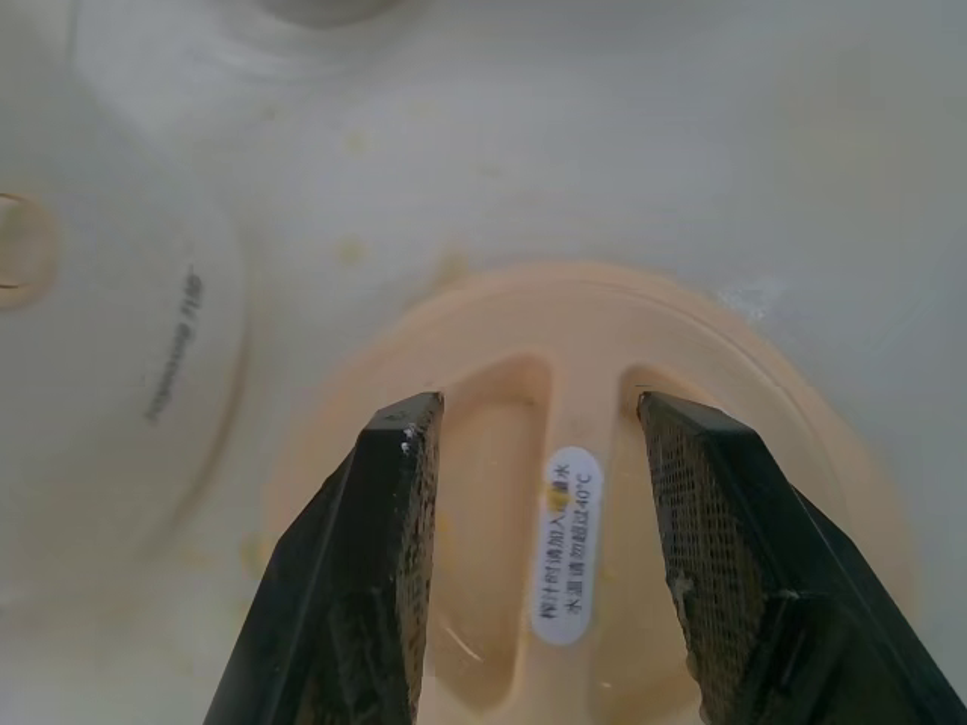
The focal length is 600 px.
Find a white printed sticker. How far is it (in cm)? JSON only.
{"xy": [562, 595], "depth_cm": 11.6}
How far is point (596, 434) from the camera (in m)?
0.127
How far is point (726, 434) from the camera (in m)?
0.076
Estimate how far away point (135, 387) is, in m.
0.130
